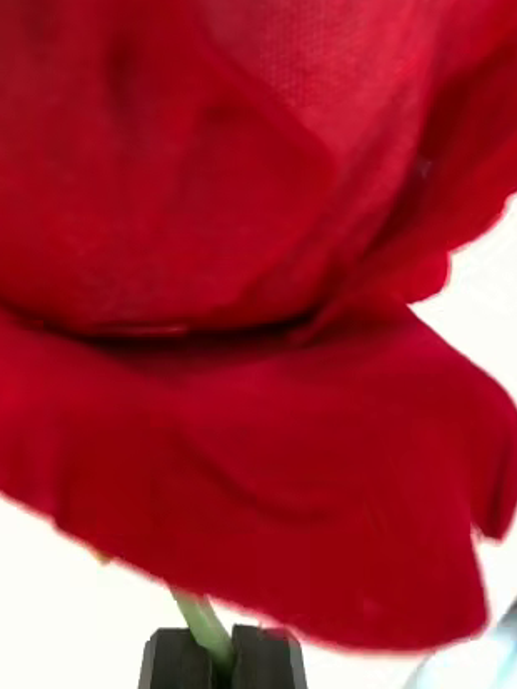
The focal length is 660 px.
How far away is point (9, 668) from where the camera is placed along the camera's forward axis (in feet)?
0.925

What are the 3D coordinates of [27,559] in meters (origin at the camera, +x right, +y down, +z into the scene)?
(-0.104, 0.097, 0.293)

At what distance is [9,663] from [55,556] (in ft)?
0.155

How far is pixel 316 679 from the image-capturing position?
318mm

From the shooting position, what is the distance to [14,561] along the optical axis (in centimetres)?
29.1

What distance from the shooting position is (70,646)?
0.954ft

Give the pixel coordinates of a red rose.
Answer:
[214, 206]

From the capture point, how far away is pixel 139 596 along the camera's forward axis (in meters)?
0.303

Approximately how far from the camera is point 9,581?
0.948 ft

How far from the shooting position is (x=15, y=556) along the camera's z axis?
0.958 feet

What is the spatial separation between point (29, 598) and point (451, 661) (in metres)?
0.211

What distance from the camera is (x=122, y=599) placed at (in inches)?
11.84

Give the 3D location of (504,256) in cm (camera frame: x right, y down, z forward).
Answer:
(15.0, -5.4, 40.5)
